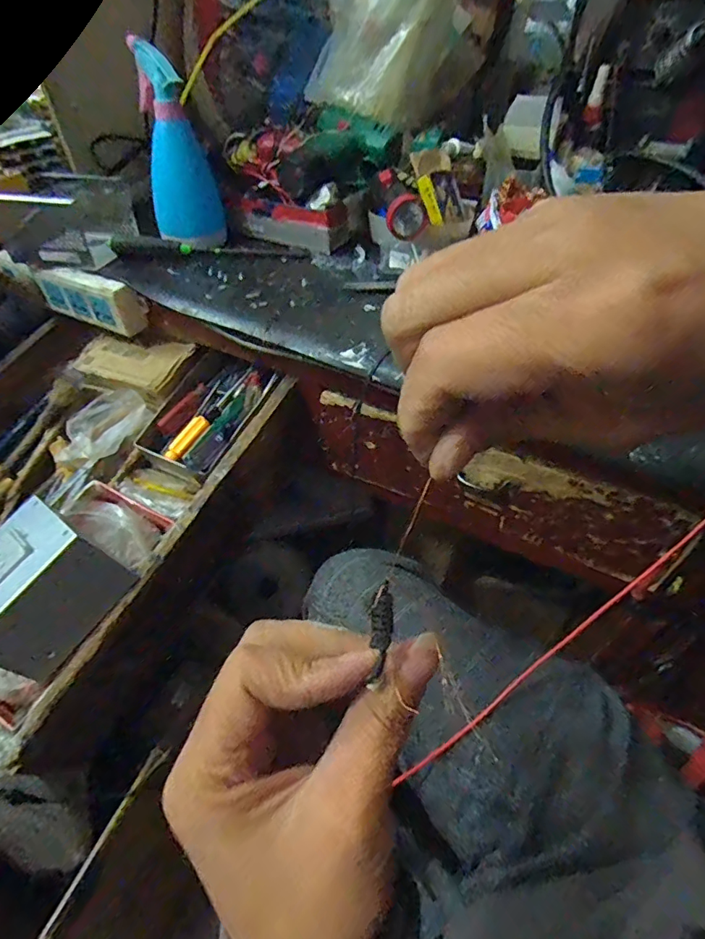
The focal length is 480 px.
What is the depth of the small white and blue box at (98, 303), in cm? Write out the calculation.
Edges: (34, 278), (148, 318)
Physical size ≈ 14.6 cm
Size in pixels = √((148 − 34)² + (318 − 278)²) = 121 px
Distance from the camera = focal length × physical size / size in pixels = 480 × 14.6 / 121 = 57.9 cm
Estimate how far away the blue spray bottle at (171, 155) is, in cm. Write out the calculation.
Edges: (150, 43), (193, 249)
Physical size ≈ 25.1 cm
Size in pixels = √((193 − 150)² + (249 − 43)²) = 210 px
Distance from the camera = focal length × physical size / size in pixels = 480 × 25.1 / 210 = 57.4 cm
